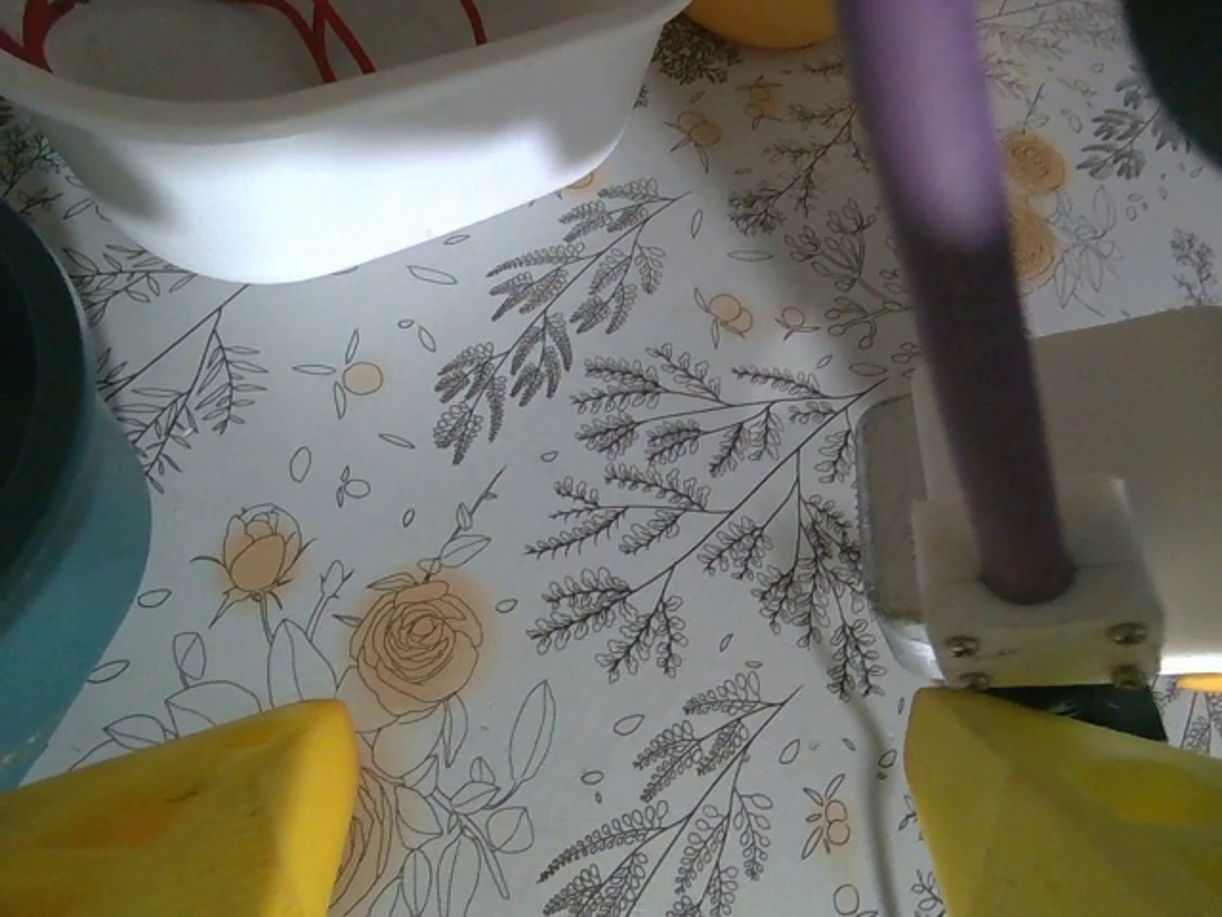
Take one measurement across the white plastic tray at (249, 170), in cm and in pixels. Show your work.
Actual size ≈ 12.5 cm
Opposite edges: (52, 141), (615, 141)
Apparent size = 615 - 52 = 563 px
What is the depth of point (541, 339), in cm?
19.4
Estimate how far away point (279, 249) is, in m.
0.16
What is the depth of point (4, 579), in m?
0.09
